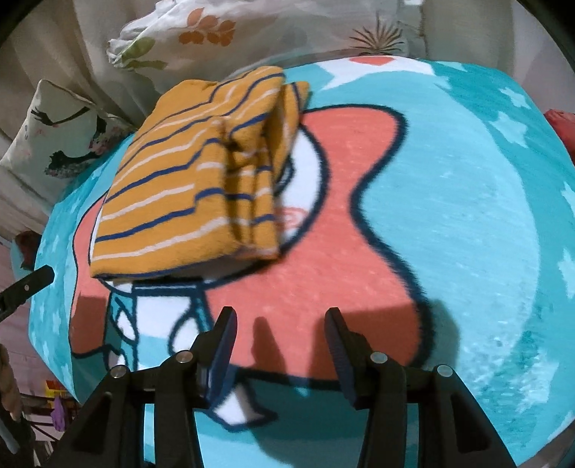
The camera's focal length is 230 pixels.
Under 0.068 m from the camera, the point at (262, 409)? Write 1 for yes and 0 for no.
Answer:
0
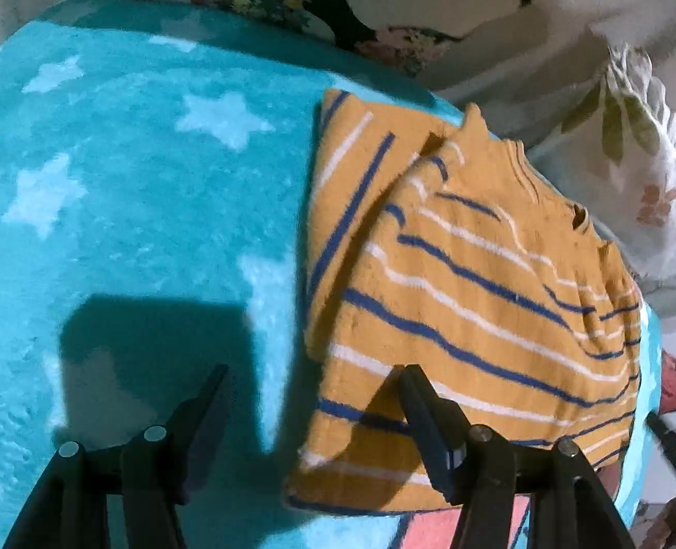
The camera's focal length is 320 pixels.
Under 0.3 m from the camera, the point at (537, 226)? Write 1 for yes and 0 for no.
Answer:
1
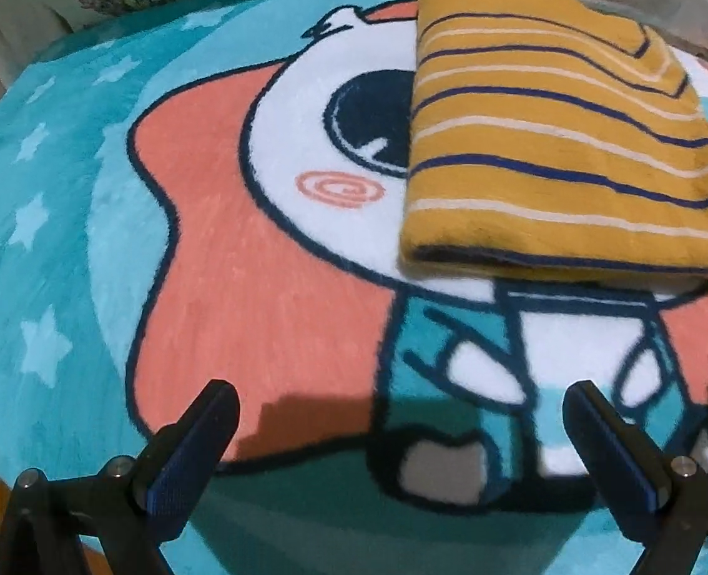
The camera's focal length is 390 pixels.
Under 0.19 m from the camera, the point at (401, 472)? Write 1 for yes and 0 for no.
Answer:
1
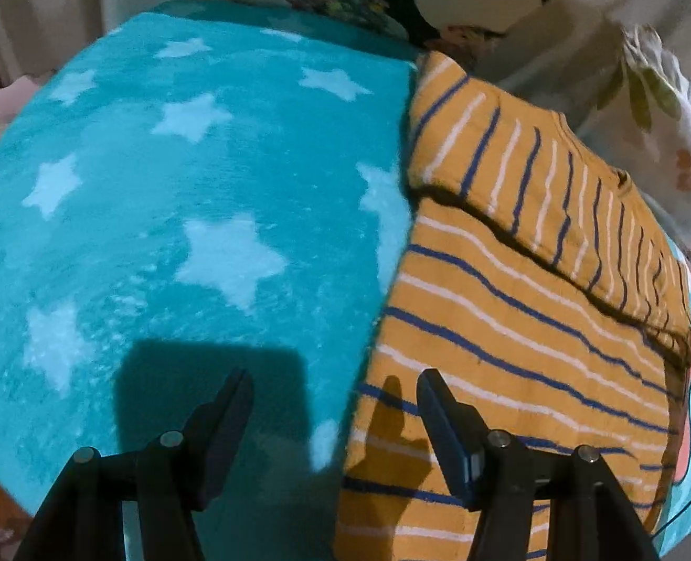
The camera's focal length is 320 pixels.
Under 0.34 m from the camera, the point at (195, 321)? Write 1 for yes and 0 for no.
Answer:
1
